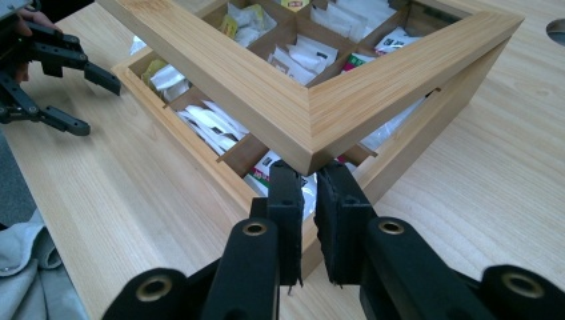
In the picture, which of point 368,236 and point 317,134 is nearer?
point 368,236

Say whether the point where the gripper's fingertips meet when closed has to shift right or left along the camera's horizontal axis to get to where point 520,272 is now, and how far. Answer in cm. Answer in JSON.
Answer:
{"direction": "right", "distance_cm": 3.6}

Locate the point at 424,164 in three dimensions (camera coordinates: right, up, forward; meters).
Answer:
(0.123, -0.004, 0.250)

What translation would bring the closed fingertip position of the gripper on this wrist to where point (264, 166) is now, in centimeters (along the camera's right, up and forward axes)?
(-2.2, 0.2, 10.0)

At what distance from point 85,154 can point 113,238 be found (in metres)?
0.107

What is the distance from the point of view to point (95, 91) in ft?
1.143

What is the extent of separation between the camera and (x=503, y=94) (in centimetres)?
27.7

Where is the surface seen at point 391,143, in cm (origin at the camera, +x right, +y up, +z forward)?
(6.8, 1.0, 18.1)

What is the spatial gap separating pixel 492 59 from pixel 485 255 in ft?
0.485

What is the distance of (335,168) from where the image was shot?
93mm

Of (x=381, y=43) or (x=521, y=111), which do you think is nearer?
(x=381, y=43)

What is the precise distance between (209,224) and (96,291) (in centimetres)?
10.2

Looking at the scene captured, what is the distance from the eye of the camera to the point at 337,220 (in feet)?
0.242

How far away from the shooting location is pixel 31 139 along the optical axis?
0.323 meters

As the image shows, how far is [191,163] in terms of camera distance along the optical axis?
10.96 inches

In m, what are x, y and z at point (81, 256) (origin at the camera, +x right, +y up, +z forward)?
(-0.172, -0.083, 0.246)

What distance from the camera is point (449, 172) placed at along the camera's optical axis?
244mm

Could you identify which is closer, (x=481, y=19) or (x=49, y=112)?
(x=481, y=19)

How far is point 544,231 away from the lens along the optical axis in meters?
0.213

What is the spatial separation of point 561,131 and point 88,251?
423mm

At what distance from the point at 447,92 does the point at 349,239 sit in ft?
0.548

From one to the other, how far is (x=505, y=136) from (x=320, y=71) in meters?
0.174

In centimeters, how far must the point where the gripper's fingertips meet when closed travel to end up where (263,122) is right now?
2.8

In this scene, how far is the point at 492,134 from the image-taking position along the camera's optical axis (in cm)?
25.7

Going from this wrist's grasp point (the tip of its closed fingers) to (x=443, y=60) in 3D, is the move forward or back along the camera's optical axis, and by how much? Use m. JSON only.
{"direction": "forward", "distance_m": 0.045}

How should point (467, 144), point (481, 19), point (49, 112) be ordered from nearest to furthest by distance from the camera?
point (481, 19) < point (467, 144) < point (49, 112)

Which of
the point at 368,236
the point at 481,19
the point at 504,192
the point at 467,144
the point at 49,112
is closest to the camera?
the point at 368,236
